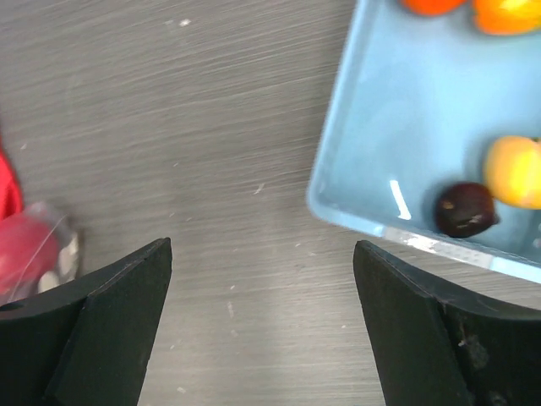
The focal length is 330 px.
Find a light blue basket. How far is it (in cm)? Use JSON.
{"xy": [372, 144], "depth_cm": 33.3}
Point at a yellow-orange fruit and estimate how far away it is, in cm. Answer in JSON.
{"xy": [516, 171], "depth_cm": 26.5}
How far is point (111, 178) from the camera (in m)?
0.40
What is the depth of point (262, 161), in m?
0.36
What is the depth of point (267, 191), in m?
0.36
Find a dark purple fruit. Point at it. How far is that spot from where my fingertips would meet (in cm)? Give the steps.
Where the fingertips would meet: pixel (261, 246), depth ≈ 14.9 cm
Dark purple fruit: pixel (465, 209), depth ≈ 27.8 cm
Ahead = object depth − fingertip depth = 27.8 − 14.9 = 12.9 cm
Right of the fingertips ≈ 17.0 cm
Down from the fingertips ≈ -1.6 cm
Straight-line distance = √(ahead² + right² + down²) = √(12.9² + 17.0² + (-1.6)²) = 21.4 cm
